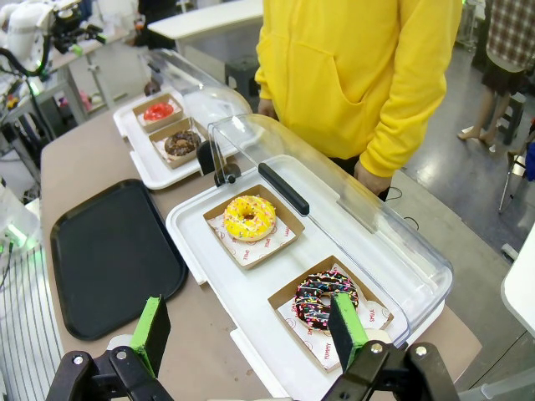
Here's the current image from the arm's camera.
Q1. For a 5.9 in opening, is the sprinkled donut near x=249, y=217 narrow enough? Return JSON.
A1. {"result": true}

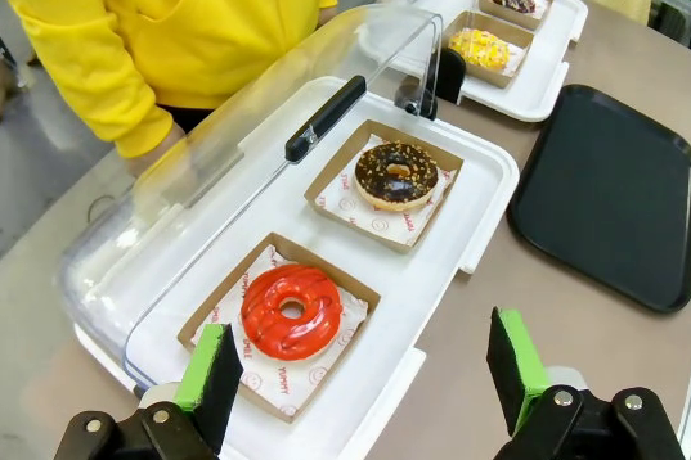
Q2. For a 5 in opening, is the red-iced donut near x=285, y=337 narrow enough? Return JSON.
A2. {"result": true}

